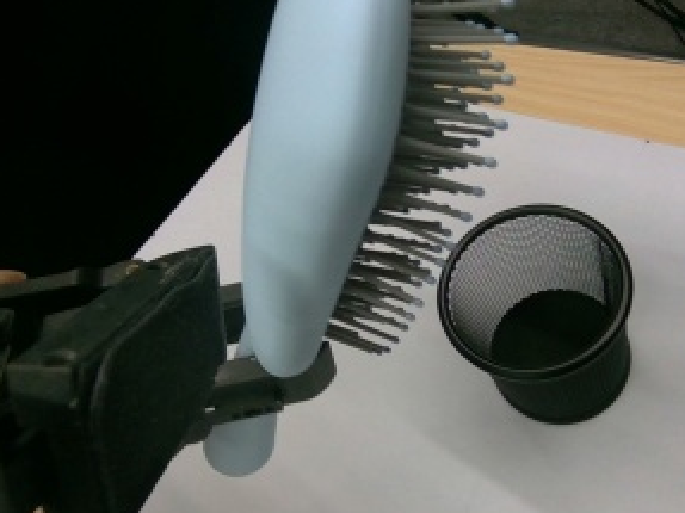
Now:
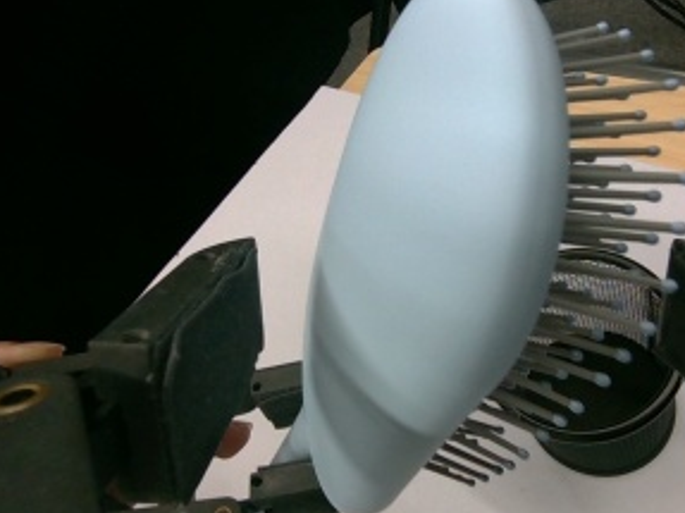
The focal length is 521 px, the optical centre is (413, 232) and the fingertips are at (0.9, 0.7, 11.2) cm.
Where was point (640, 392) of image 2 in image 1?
[582, 334]
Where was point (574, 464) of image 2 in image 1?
[526, 409]
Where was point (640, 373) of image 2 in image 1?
[584, 317]
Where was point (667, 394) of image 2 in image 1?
[608, 335]
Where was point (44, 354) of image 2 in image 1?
[5, 280]
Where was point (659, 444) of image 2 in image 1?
[612, 393]
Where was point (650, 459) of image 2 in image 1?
[605, 407]
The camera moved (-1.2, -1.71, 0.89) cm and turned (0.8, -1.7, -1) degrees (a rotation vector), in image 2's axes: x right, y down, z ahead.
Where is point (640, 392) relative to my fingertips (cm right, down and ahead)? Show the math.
In image 1: (582, 334)
Lens distortion: small
Without the rotation = (582, 334) rotated by (-0.8, 1.7, 1) degrees = (598, 346)
Parallax in y = 346 - 392 = -46 px
Pixels from centre = 346 - 232 = 114 px
Depth = (focal length * move down - pixels from centre * move ahead) / parallax = (521 * (-1.71) - 114 * 0.89) / (-46) = (-890.91 - 101.46) / (-46) = -992.37 / (-46) = 21.6 cm
Right of the camera = (x - centre x) * depth / focal length = (640 - 413) * 21.6 / 521 = 9.4 cm
Down from the camera = (y - centre y) * depth / focal length = (392 - 232) * 21.6 / 521 = 6.6 cm
Offset = (right, down, depth) - fingertips = (9.4, 6.6, 21.6) - (0.9, 0.7, 11.2) = (8.5, 5.9, 10.4) cm
Between the fingers? no
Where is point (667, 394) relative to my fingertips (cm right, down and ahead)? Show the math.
In image 1: (608, 335)
Lens distortion: small
Without the rotation = (608, 335) rotated by (-0.8, 1.7, 1) degrees = (625, 347)
Parallax in y = 347 - 394 = -47 px
Pixels from centre = 347 - 232 = 115 px
Depth = (focal length * move down - pixels from centre * move ahead) / parallax = (521 * (-1.71) - 115 * 0.89) / (-47) = (-890.91 - 102.35) / (-47) = -993.26 / (-47) = 21.1 cm
Right of the camera = (x - centre x) * depth / focal length = (667 - 413) * 21.1 / 521 = 10.3 cm
Down from the camera = (y - centre y) * depth / focal length = (394 - 232) * 21.1 / 521 = 6.6 cm
Offset = (right, down, depth) - fingertips = (10.3, 6.6, 21.1) - (0.9, 0.7, 11.2) = (9.4, 5.9, 9.9) cm
Between the fingers? no
